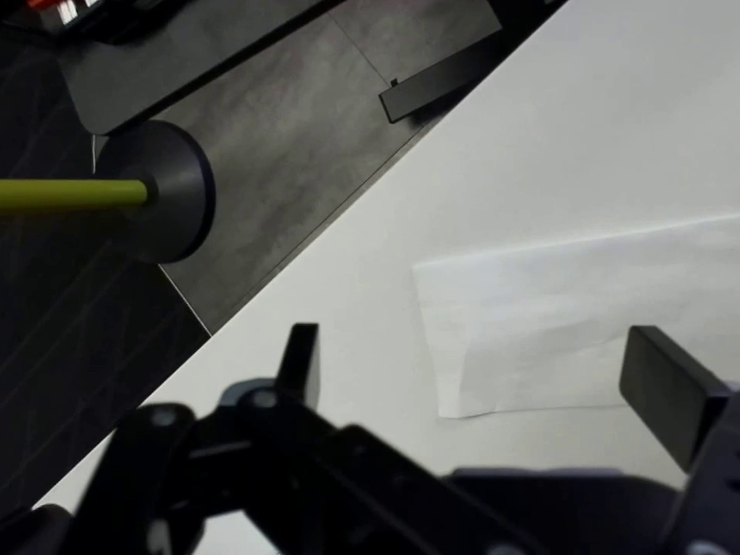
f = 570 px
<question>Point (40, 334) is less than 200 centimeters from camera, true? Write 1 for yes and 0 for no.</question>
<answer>1</answer>
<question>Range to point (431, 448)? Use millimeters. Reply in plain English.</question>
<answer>Point (431, 448) lies at roughly 307 millimeters from the camera.</answer>
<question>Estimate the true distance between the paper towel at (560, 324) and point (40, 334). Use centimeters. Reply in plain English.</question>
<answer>A string stretched from the paper towel at (560, 324) to point (40, 334) would measure 162.4 centimeters.</answer>
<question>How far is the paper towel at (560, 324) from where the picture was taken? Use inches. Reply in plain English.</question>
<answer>The distance between the lens and the paper towel at (560, 324) is 10.7 inches.</answer>
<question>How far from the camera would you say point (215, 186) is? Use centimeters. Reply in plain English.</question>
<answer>Measured from the camera, point (215, 186) is 131.1 centimeters away.</answer>
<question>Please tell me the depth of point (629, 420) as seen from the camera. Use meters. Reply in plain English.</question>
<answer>Measured from the camera, point (629, 420) is 0.269 meters away.</answer>
